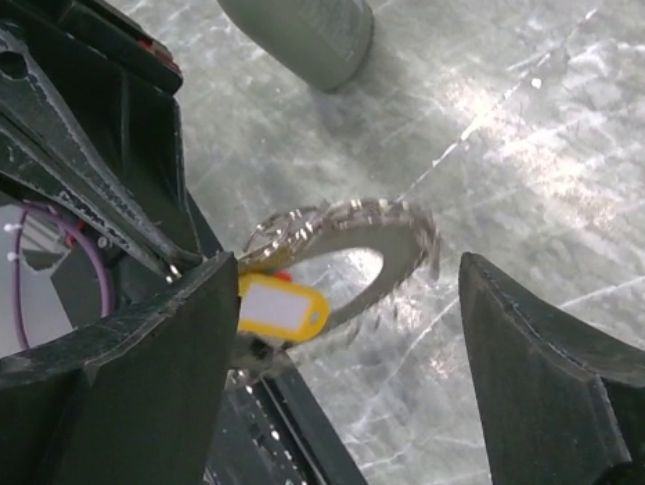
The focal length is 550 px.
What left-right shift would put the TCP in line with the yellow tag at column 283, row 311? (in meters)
That's 0.026 meters to the left.
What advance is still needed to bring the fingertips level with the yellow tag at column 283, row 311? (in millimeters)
About 16 millimeters along the axis.
